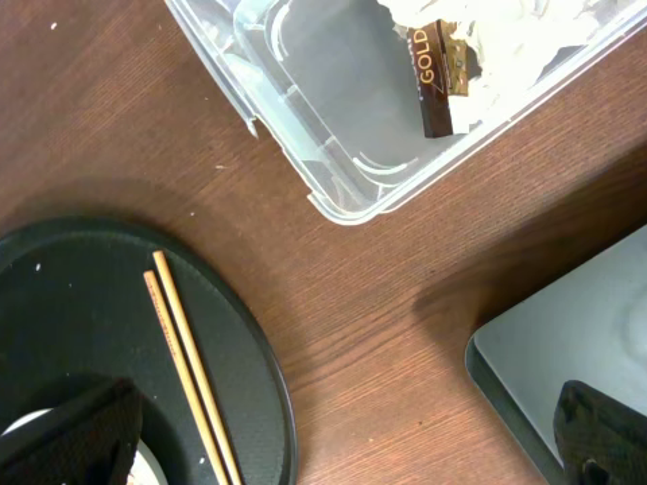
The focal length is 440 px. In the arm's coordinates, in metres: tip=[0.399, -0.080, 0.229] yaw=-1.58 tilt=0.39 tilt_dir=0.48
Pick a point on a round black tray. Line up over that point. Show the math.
Round black tray: at (45, 329)
Spot straight below the gripper: (407, 262)
Gap right in the picture ≈ -0.323 m
Gap up in the picture ≈ -0.071 m
Picture right, in the arm's axes = (cos(yaw), sin(yaw)) = (cos(-1.58), sin(-1.58)) = (-0.009, -1.000)
Picture up, in the arm's axes = (-sin(yaw), cos(yaw)) = (1.000, -0.009)
Move = gap right × picture right + gap up × picture up = -0.323 × (-0.009, -1.000) + (-0.071) × (1.000, -0.009) = (-0.068, 0.324) m
New position = tip + move = (0.399, -0.080) + (-0.068, 0.324) = (0.331, 0.244) m
Length of the move = √((-0.068)² + 0.324²) = 0.331 m
Already lined up (within 0.02 m)? 0.331 ≥ 0.02, so no
